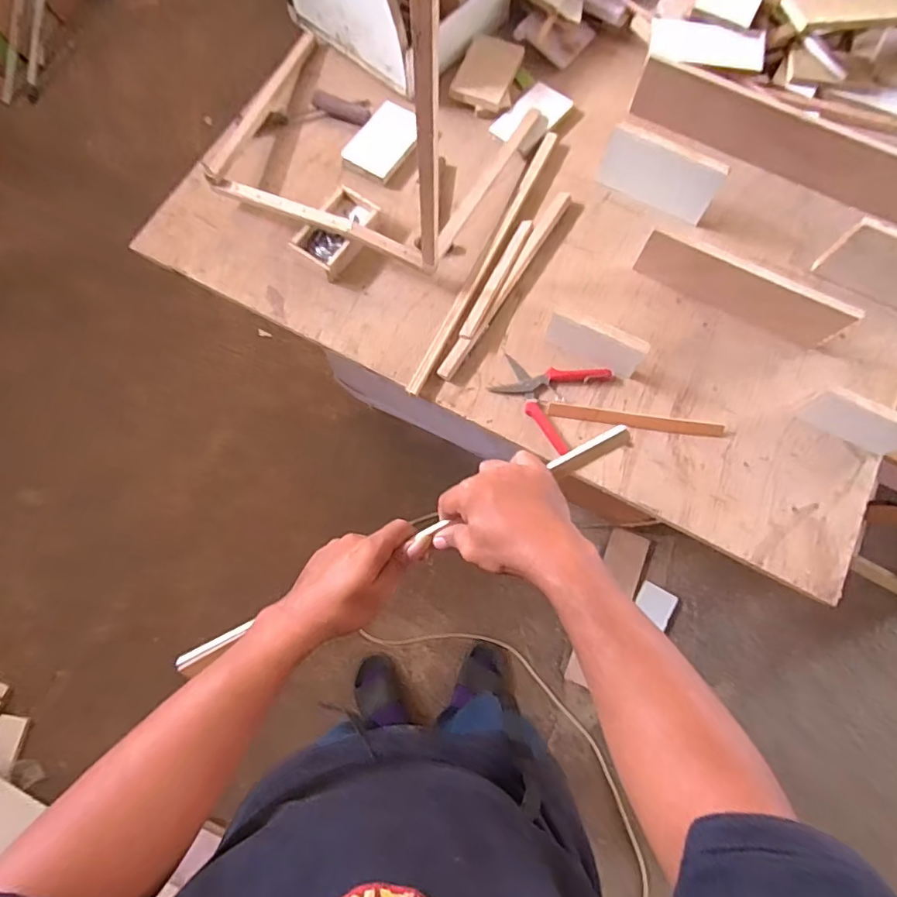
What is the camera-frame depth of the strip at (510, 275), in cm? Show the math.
Edge pixels: (569, 193), (440, 378)
Real size across the view ≈ 36.4 cm
Size in the image = √((569 − 440)² + (378 − 193)²) = 226 px
Focal length ≈ 530 px
Depth = focal length × real size ÷ size in the image = 530 × 36.4 ÷ 226 = 85.4 cm
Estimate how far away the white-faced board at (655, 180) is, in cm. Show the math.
Edge pixels: (605, 150), (714, 199)
Real size across the view ≈ 19.9 cm
Size in the image = √((714 − 605)² + (199 − 150)²) = 120 px
Depth = focal length × real size ÷ size in the image = 530 × 19.9 ÷ 120 = 87.9 cm
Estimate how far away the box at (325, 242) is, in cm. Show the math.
Edge pixels: (367, 199), (311, 262)
Real size across the view ≈ 13.8 cm
Size in the image = √((367 − 311)² + (262 − 199)²) = 84 px
Depth = focal length × real size ÷ size in the image = 530 × 13.8 ÷ 84 = 87.1 cm
